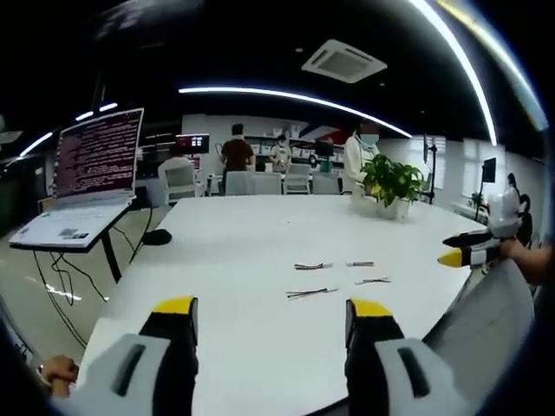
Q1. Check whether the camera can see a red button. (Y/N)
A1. N

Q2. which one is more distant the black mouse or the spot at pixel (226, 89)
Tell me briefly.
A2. I think the spot at pixel (226, 89).

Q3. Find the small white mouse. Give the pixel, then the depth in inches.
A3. I don't see the small white mouse anywhere in the frame.

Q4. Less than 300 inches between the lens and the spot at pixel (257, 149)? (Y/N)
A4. Y

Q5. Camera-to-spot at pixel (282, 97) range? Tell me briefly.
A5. Roughly 178 inches from the viewpoint.

